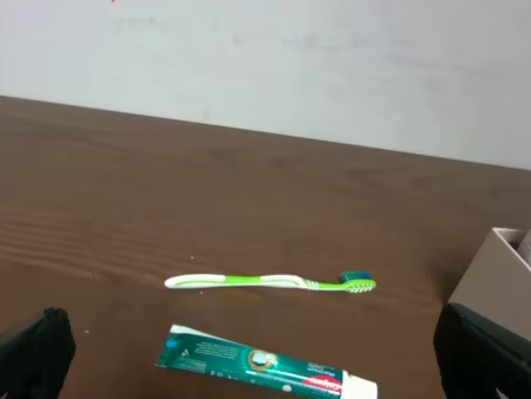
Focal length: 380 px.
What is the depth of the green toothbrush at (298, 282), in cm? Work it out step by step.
Real size ≈ 18.8 cm
Edges: (165, 282), (374, 282)
Size in the image = 374 − 165 = 209 px
Depth = focal length × real size ÷ size in the image = 380 × 18.8 ÷ 209 = 34.2 cm
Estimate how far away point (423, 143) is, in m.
0.613
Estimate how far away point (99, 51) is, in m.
0.554
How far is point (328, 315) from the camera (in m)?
0.316
